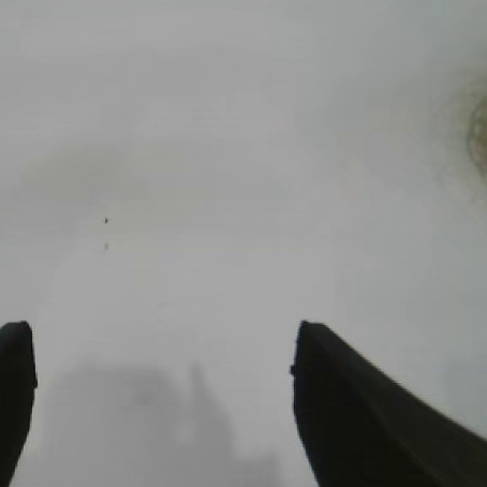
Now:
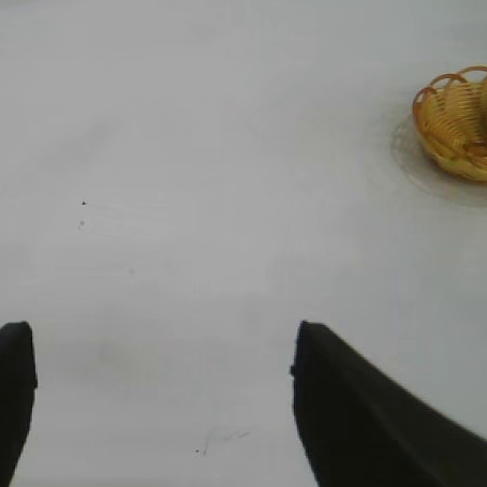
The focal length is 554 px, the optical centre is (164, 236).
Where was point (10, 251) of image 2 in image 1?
[39, 276]
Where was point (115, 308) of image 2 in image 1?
[152, 347]
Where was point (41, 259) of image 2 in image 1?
[72, 285]
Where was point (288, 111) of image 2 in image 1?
[345, 81]
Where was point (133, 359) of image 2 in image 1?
[172, 408]
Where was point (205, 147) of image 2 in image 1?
[246, 136]
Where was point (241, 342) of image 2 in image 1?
[284, 391]
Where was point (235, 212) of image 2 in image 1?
[279, 227]
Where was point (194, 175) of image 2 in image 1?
[233, 176]
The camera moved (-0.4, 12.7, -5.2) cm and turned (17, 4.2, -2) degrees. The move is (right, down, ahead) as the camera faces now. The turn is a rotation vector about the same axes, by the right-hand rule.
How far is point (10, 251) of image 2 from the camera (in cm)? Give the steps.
In image 1: (39, 276)
Lens distortion: small
Corrected for the turn = (39, 276) rotated by (-17, -4.2, 2) degrees = (-20, 447)
Shift in y = 447 − 251 = 196 px
Pixels from centre = 447 − 236 = 211 px
Depth = (focal length × move down − pixels from centre × move ahead) ÷ shift = (554 × 12.7 − 211 × (-5.2)) ÷ 196 = (7035.8 − (-1097.2)) ÷ 196 = 8133 ÷ 196 = 41.5 cm
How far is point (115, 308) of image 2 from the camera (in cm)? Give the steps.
In image 1: (152, 347)
Lens distortion: small
Corrected for the turn = (152, 347) rotated by (-17, -4.2, 2) degrees = (100, 534)
Shift in y = 534 − 308 = 226 px
Pixels from centre = 534 − 236 = 298 px
Depth = (focal length × move down − pixels from centre × move ahead) ÷ shift = (554 × 12.7 − 298 × (-5.2)) ÷ 226 = (7035.8 − (-1549.6)) ÷ 226 = 8585.4 ÷ 226 = 38.0 cm
